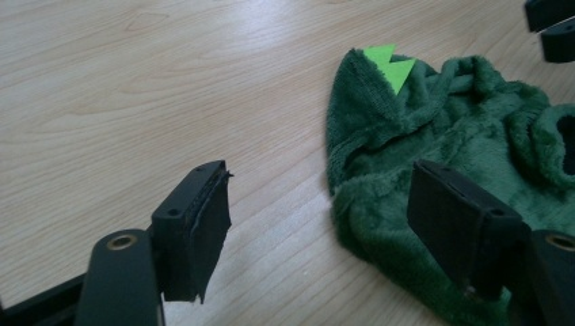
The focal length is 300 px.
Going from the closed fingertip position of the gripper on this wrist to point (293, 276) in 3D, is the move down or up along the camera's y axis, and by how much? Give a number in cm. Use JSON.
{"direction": "down", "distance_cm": 4.7}

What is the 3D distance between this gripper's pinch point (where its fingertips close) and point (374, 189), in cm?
4.8

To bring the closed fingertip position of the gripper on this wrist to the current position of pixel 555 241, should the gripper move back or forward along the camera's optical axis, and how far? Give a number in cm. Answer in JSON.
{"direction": "back", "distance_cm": 5.0}

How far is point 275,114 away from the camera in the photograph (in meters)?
0.183

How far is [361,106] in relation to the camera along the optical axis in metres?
0.172

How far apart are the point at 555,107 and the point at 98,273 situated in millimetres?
217

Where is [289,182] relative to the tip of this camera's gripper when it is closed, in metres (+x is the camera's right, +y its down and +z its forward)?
(-0.009, 0.003, 0.050)

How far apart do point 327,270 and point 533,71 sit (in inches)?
8.72

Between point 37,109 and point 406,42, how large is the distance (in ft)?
0.826

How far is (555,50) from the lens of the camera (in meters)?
0.164

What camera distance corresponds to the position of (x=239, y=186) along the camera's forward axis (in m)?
0.160

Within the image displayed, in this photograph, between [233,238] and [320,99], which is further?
[320,99]

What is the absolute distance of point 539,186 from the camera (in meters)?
0.149

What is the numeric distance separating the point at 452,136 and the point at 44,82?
24.7 cm

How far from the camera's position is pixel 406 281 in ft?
0.451

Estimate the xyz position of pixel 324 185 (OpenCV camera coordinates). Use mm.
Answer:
(21, 12, 164)

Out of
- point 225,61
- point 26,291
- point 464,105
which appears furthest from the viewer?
point 225,61

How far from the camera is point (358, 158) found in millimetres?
166

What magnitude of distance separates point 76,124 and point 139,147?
4.1cm

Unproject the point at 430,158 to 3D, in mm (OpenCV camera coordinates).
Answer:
(79, -3, 162)

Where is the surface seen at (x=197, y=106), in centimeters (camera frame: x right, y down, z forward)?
(-5.6, -3.5, 18.1)

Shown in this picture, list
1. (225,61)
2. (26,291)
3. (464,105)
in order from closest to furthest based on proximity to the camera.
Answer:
(26,291) → (464,105) → (225,61)

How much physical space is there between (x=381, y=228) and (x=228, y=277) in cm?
7.5

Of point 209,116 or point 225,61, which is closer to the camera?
point 209,116

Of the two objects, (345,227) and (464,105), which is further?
(464,105)

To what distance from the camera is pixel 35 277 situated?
131 millimetres

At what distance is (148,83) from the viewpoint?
7.35 inches
